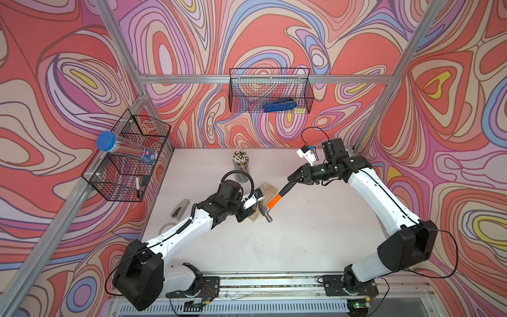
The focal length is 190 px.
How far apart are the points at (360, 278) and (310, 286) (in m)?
0.214
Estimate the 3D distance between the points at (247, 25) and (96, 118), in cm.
66.9
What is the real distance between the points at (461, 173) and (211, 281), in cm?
94.6
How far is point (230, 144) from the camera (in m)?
1.246
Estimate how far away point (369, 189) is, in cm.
50.7
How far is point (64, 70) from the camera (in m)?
0.563
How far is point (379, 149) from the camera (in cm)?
105.2
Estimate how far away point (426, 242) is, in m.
0.433
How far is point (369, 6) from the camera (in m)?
0.733
